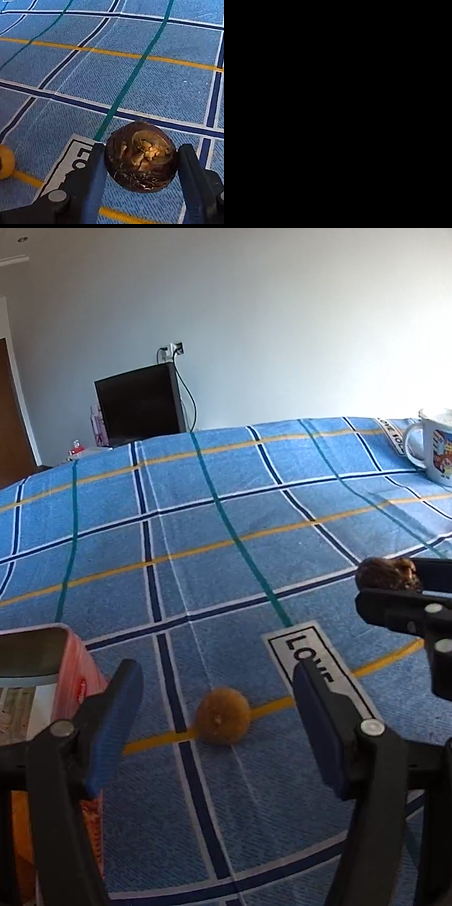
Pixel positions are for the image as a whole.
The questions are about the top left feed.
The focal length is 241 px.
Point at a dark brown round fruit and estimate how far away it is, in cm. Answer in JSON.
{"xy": [140, 157], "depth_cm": 10.2}
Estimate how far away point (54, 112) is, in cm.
19.3
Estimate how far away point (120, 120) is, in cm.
18.5
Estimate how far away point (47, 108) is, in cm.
19.5
